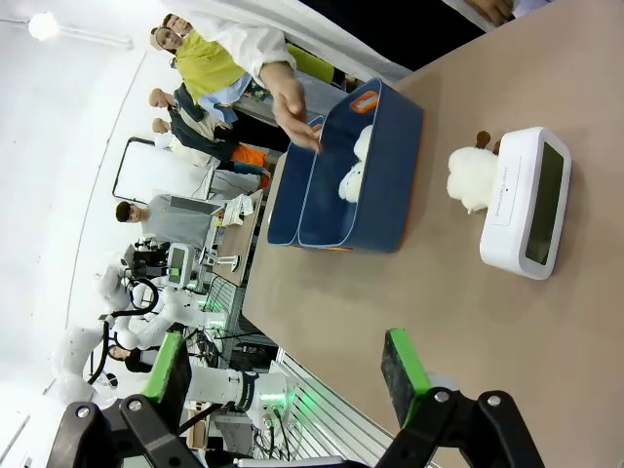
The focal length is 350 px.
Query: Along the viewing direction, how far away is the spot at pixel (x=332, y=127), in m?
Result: 0.67 meters
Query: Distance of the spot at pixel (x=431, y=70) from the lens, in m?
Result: 0.55 meters
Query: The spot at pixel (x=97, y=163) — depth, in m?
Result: 3.97 meters
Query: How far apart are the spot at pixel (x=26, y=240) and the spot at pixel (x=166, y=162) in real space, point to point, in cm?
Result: 228 centimeters
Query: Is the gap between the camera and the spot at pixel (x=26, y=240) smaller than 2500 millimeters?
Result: no
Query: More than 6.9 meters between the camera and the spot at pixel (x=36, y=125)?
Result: no
